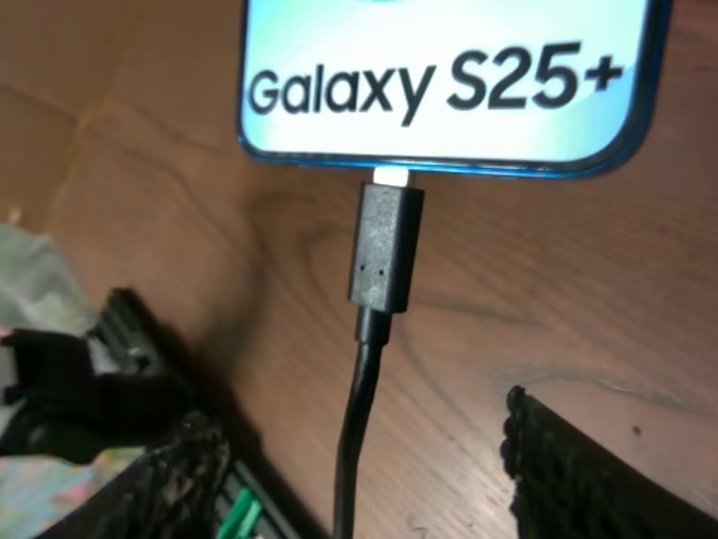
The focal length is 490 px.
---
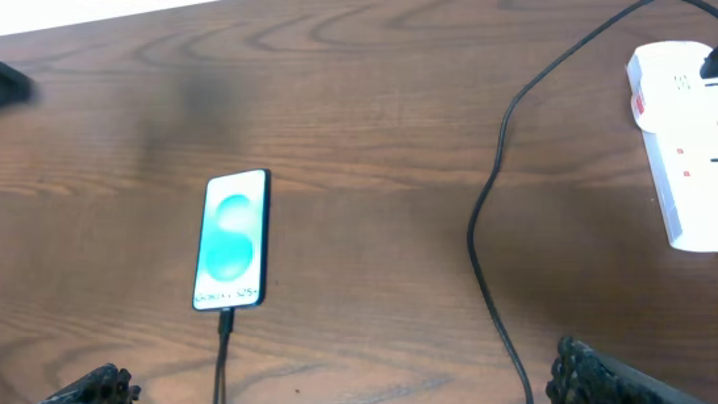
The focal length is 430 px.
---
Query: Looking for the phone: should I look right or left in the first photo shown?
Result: right
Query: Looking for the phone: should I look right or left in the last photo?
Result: left
